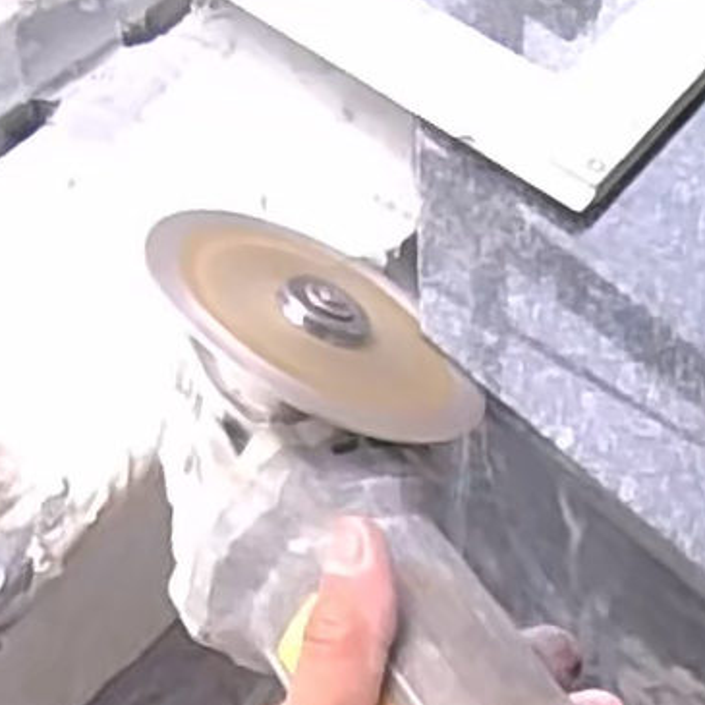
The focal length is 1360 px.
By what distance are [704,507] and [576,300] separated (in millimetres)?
76

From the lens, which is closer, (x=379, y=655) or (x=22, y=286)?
(x=379, y=655)

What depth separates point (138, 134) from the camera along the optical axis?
0.49m

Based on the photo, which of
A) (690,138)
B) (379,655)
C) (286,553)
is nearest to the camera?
(379,655)

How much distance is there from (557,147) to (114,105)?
16.7cm

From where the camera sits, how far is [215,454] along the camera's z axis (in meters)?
0.38

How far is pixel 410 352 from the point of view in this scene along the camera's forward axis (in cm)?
40.3

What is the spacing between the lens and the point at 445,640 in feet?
1.10

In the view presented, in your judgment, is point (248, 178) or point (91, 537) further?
point (248, 178)

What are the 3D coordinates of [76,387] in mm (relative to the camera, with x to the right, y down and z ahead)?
(-90, 11, 447)

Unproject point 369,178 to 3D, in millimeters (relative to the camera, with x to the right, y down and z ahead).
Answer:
(6, -61, 478)

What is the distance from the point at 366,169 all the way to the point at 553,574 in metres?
0.26

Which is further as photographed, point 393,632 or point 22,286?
point 22,286

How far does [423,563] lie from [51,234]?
0.643 ft

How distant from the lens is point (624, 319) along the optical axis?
41.9cm

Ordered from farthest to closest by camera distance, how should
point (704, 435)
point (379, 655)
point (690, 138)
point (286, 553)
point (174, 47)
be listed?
point (174, 47)
point (690, 138)
point (704, 435)
point (286, 553)
point (379, 655)

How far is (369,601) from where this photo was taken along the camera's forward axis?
32.7 centimetres

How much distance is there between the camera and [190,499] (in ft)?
1.25

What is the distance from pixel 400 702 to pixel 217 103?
0.820 ft

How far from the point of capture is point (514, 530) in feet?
2.13

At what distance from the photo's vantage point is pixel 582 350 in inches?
16.32

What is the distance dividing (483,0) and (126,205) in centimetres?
14.8

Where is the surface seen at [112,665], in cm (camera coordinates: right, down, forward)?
(-8.8, 11.5, 51.3)
